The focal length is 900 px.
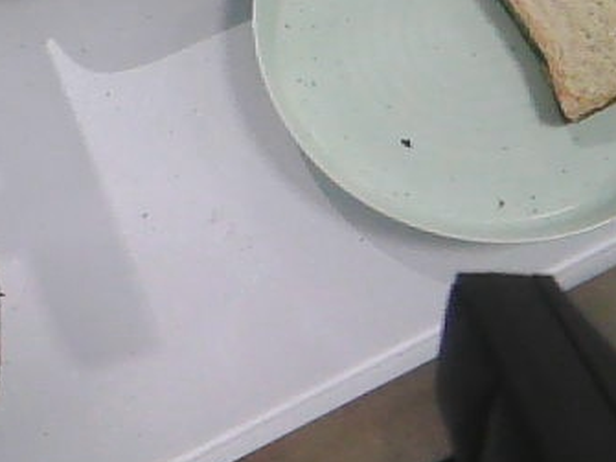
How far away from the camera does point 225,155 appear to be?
0.363 m

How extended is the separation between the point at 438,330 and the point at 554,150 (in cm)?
8.4

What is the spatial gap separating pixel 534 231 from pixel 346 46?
0.103 metres

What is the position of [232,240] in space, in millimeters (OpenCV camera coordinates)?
(-30, 4, 357)

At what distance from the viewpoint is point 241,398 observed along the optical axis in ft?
1.133

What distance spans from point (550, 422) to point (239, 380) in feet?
0.874

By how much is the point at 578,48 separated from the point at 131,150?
7.13 inches

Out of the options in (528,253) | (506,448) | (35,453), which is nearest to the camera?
(506,448)

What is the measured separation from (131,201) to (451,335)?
263mm

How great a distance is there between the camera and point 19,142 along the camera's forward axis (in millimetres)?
361

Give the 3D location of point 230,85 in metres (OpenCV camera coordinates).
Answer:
(-0.032, -0.060, 0.369)

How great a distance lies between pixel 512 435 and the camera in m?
0.091

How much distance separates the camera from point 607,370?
95mm

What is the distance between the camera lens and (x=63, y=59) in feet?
1.212

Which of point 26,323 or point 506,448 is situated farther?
point 26,323

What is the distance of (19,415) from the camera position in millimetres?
341

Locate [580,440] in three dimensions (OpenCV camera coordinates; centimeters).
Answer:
(2.4, 1.8, 8.5)

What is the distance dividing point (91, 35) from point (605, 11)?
0.687 feet

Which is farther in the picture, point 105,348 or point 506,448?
point 105,348

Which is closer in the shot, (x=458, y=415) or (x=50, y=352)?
(x=458, y=415)

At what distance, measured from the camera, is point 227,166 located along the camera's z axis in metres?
0.362

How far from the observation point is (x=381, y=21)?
0.373 meters

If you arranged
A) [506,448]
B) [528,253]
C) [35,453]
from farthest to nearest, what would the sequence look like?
[528,253] > [35,453] > [506,448]
